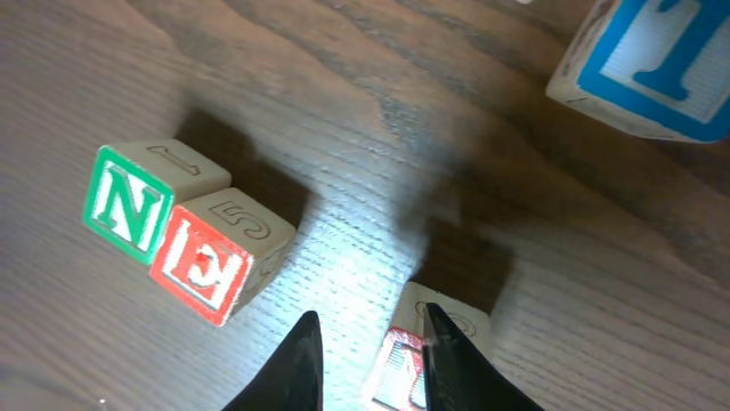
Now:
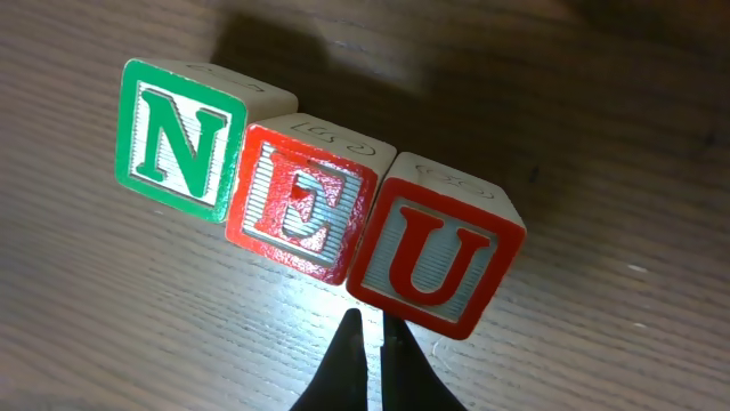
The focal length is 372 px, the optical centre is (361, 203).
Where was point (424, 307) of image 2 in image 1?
moved
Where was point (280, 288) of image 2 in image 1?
hidden
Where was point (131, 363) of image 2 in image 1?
[77, 348]
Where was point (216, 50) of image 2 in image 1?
[178, 130]
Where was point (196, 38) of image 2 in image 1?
[166, 118]
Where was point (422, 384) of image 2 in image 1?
on the gripper
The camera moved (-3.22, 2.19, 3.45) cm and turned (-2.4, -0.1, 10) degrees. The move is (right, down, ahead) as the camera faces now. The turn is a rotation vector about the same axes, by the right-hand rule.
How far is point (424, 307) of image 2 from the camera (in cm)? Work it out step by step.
In image 1: it moved, so can't triangulate
Depth by eye ≈ 8.0 cm
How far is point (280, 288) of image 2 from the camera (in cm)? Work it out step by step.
In image 1: hidden, so can't triangulate
Depth by eye ≈ 12.4 cm
